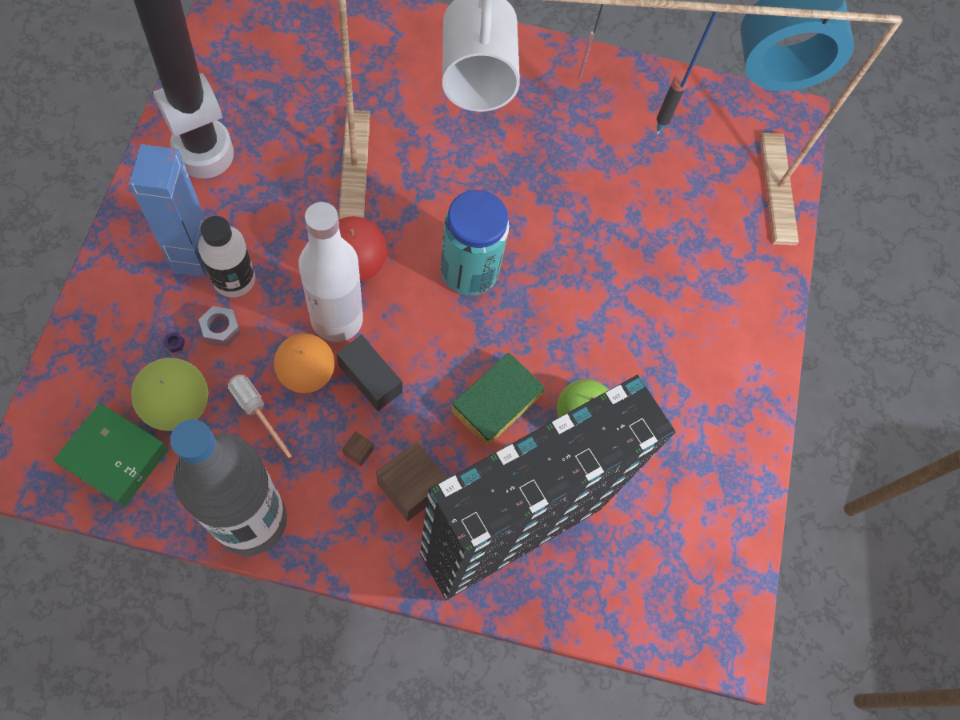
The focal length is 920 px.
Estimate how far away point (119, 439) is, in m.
0.958
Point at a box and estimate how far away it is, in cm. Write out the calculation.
Location: (111, 454)
Endpoints: (76, 431), (147, 477)
Size in pixels = sqrt((147 - 76)**2 + (477 - 431)**2) = 85 px
Actual size ~ 8.9 cm
Depth = focal length * actual size / size in pixels = 920 * 8.9 / 85 = 96.3 cm
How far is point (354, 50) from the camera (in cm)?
120.0
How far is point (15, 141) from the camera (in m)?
2.085
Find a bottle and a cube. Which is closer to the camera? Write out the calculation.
Bottle: at (227, 489), depth ~ 76.0 cm
Cube: at (410, 480), depth ~ 94.4 cm
Compare the depths: 76.0 < 94.4
Closer to the camera: bottle
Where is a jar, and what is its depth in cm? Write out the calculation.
Location: (474, 242)
Endpoints: (443, 239), (504, 245)
Size in pixels = sqrt((504 - 443)**2 + (245 - 239)**2) = 61 px
Actual size ~ 6.6 cm
Depth = focal length * actual size / size in pixels = 920 * 6.6 / 61 = 99.5 cm
